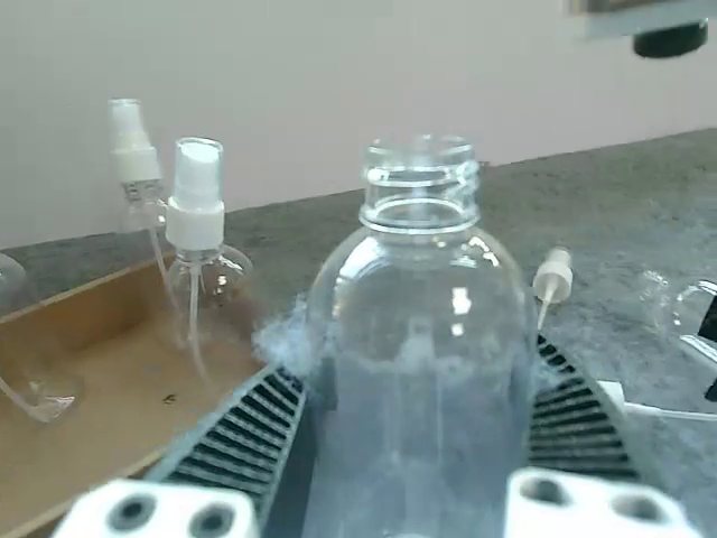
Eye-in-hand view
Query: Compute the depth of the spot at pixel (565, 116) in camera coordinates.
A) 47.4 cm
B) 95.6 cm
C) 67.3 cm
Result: A
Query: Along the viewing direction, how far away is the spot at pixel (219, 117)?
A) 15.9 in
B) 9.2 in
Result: A
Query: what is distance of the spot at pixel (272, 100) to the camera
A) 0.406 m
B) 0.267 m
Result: A
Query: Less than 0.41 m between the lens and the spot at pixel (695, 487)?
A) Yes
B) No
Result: A
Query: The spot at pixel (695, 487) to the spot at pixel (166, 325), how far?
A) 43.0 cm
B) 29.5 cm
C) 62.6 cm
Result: B
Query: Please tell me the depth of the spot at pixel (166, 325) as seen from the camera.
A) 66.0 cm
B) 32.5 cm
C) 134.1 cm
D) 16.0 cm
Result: B
